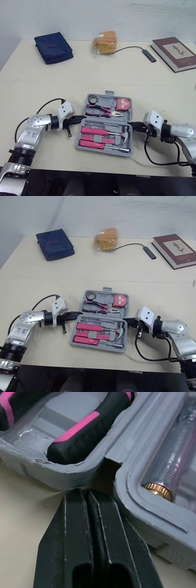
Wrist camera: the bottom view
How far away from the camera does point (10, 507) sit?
9.3 cm

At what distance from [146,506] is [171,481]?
0.027m

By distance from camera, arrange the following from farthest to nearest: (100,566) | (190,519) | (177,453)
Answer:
(177,453), (190,519), (100,566)

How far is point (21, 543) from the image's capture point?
87mm

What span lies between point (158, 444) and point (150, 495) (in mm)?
27

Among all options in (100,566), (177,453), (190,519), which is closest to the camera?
(100,566)

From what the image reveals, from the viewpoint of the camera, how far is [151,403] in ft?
0.366

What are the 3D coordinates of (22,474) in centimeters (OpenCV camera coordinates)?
(-3.4, -0.7, 9.3)

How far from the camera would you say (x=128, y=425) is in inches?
3.86

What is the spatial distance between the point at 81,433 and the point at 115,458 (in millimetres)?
21

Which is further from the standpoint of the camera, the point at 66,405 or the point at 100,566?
the point at 66,405

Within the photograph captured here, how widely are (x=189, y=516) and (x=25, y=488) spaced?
0.226 ft

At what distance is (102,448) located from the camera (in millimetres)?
88

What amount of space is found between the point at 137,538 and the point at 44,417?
0.275ft

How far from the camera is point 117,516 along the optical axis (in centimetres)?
6.9

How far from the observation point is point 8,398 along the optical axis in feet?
0.309

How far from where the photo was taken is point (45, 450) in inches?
4.09

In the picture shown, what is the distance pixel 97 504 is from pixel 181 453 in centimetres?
5.5

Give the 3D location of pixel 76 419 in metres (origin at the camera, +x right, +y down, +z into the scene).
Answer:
(-0.011, -0.036, 0.112)

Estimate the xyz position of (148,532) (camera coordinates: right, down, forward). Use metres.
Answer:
(0.018, 0.015, 0.078)

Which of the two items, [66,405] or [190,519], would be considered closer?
[190,519]

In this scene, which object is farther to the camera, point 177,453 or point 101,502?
point 177,453

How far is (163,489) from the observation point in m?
0.092
